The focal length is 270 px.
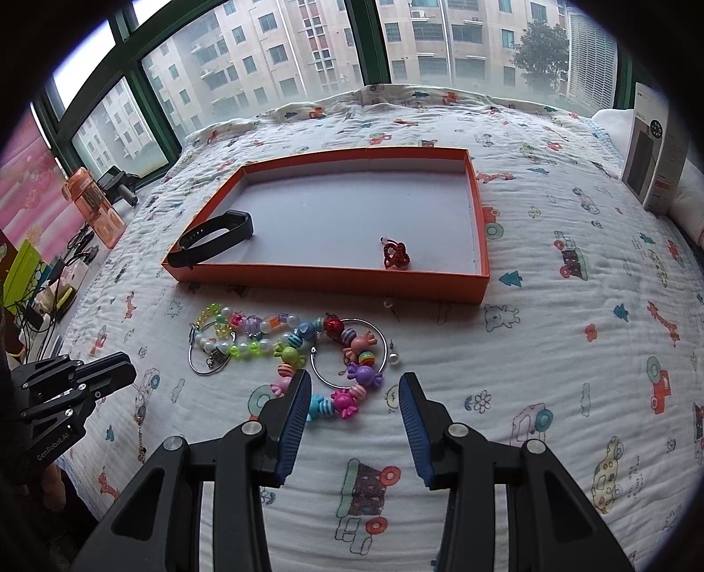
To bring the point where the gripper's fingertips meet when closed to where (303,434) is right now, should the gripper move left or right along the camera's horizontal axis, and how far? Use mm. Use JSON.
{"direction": "left", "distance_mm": 30}

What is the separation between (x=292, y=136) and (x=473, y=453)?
1.733 ft

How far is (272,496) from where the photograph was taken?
12.2 centimetres

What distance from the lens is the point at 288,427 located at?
0.248 feet

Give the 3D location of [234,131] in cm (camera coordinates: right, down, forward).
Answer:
(-28.1, -40.8, 49.8)

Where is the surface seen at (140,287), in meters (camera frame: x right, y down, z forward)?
(-0.278, -0.023, 0.272)

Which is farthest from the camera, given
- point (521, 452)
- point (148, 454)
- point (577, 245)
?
point (577, 245)

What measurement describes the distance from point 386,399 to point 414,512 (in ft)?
0.223

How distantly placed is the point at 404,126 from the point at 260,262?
32.3 cm

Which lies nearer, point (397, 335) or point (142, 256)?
point (397, 335)

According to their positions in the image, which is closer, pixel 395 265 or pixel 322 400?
pixel 322 400

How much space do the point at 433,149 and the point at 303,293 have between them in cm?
21.0

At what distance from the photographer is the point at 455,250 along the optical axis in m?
0.199

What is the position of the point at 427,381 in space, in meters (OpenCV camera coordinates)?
(0.043, 0.045, 0.149)

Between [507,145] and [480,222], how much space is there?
236 millimetres

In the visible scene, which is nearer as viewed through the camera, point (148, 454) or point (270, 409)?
point (270, 409)

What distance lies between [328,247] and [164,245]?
266mm

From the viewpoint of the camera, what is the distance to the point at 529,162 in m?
0.264

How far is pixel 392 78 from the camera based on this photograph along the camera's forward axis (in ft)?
1.336

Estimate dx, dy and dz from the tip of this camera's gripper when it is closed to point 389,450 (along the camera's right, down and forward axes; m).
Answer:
(0.018, 0.042, 0.001)

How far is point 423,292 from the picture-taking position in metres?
0.172

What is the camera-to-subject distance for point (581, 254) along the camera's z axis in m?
0.171

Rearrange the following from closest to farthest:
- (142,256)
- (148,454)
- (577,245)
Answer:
(148,454)
(577,245)
(142,256)

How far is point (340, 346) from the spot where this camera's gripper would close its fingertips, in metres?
0.047

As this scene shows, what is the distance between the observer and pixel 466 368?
148 millimetres

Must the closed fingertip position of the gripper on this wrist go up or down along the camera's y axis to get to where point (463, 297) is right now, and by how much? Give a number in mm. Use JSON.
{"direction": "up", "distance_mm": 41}

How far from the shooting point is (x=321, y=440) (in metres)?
0.140
